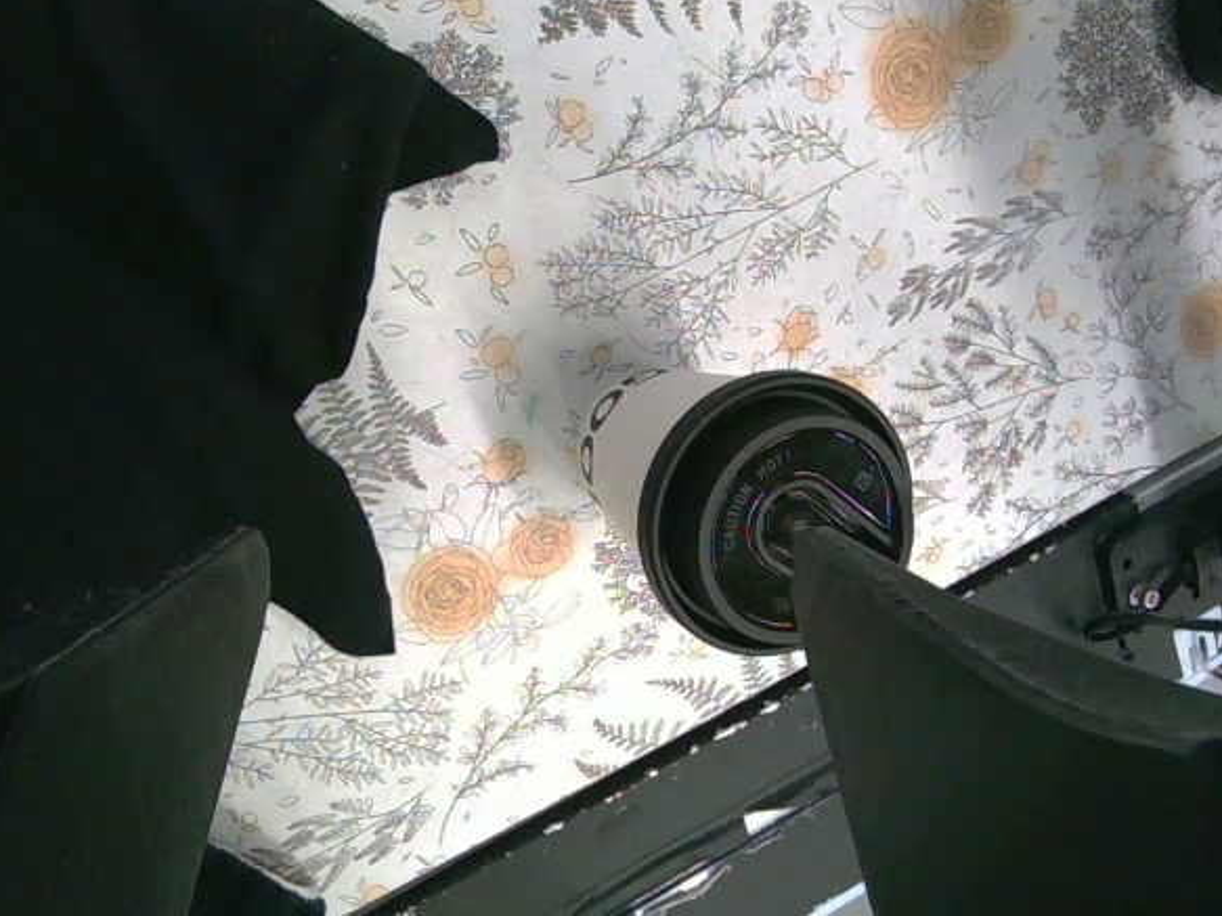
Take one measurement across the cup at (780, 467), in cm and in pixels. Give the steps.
Actual size ≈ 8.4 cm
Opposite edges: (641, 556), (877, 407)
Size in pixels = √((877 - 641)² + (556 - 407)²) = 279 px
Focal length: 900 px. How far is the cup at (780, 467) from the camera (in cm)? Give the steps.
Distance from the camera = focal length × actual size / size in pixels = 900 × 8.4 / 279 = 27.1 cm
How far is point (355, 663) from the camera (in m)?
0.360
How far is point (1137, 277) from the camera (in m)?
0.437
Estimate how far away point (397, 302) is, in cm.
33.8
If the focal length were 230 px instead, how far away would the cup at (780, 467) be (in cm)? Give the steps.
Distance from the camera = focal length × actual size / size in pixels = 230 × 8.4 / 279 = 6.9 cm
